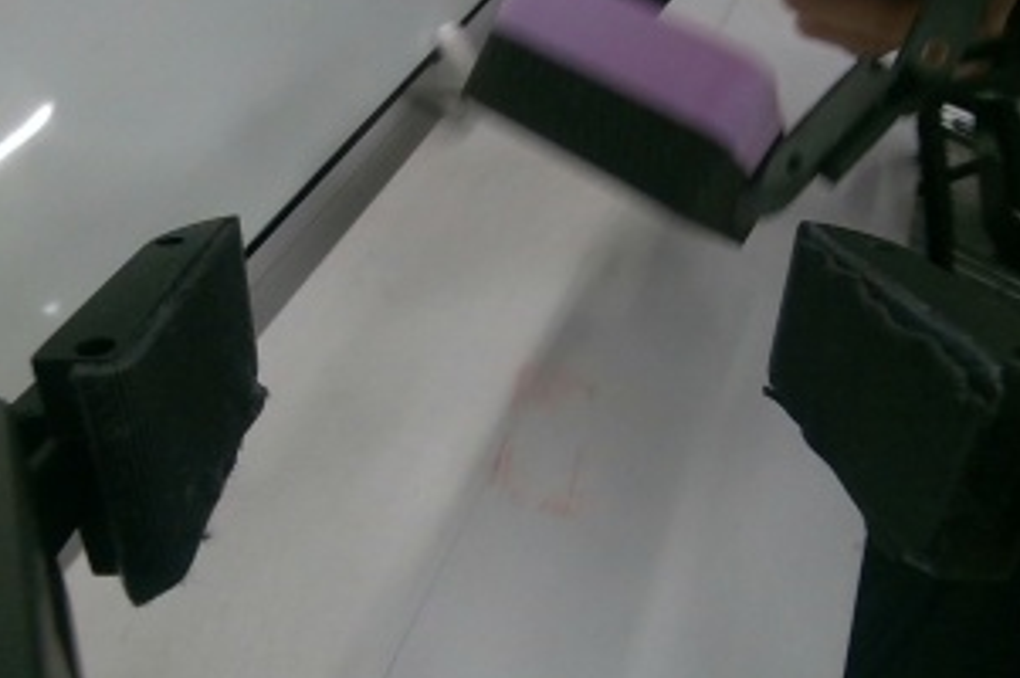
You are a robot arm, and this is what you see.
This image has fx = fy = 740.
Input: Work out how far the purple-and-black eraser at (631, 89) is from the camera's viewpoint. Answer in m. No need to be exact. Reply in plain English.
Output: About 0.14 m.
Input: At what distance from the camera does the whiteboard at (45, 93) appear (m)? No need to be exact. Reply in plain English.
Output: 0.16 m.
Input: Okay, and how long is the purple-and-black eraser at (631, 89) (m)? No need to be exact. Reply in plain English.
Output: Best guess, 0.06 m.
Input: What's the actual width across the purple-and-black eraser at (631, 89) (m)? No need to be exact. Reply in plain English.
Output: I'd estimate 0.03 m.
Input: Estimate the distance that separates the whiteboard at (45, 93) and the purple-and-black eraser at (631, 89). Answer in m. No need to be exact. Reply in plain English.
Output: Estimated: 0.13 m.
